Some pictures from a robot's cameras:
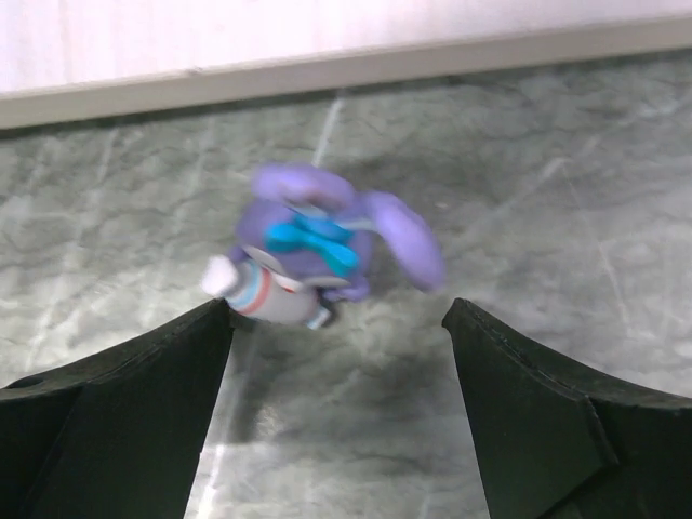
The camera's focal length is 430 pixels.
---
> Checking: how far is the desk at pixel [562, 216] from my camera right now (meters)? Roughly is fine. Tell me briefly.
Roughly 0.15 m from the viewpoint.
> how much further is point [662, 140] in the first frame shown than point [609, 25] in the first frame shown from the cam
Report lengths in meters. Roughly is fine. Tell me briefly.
Close to 0.06 m.
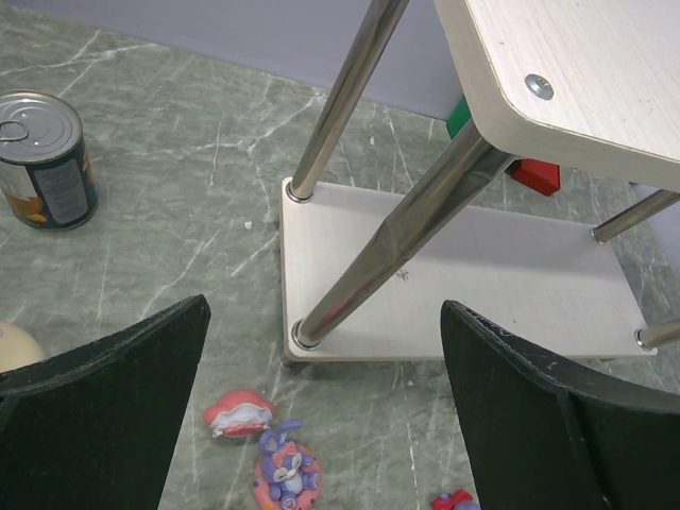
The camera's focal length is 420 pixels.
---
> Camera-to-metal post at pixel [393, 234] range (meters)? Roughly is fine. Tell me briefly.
Around 0.23 m.
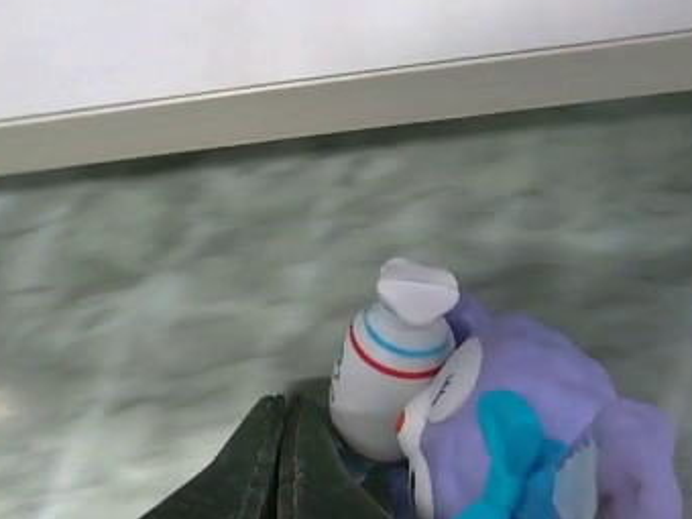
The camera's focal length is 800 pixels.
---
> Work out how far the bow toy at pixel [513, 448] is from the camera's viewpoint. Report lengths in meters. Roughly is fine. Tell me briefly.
About 0.10 m from the camera.
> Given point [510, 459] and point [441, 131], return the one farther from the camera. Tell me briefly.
Point [441, 131] is farther.
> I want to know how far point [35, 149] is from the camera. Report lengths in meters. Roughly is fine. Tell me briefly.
About 0.11 m.
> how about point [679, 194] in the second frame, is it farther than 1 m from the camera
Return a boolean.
False
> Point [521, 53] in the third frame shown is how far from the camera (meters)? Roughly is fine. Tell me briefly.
Looks like 0.10 m.
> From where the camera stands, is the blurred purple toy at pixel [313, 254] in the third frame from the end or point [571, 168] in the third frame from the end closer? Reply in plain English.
Closer: the blurred purple toy at pixel [313, 254] in the third frame from the end
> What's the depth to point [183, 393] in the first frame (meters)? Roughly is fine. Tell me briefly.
I'd say 0.11 m.
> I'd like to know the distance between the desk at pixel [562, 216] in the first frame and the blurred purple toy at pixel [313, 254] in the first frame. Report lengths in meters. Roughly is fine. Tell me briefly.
Somewhere around 0.10 m.
